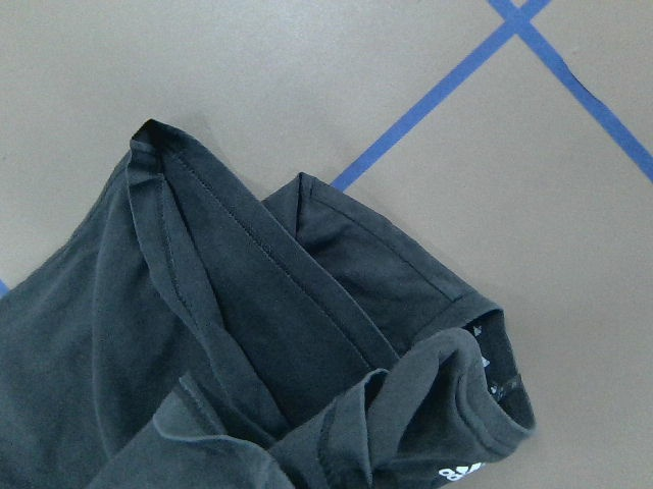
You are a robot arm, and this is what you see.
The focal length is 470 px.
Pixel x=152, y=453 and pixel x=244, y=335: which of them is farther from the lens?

pixel x=244, y=335

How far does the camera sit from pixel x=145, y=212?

307 mm

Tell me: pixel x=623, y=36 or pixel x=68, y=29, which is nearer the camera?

pixel x=623, y=36

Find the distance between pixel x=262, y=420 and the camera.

292 mm

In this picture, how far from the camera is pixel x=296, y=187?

295 mm

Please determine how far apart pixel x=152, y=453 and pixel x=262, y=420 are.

68 mm

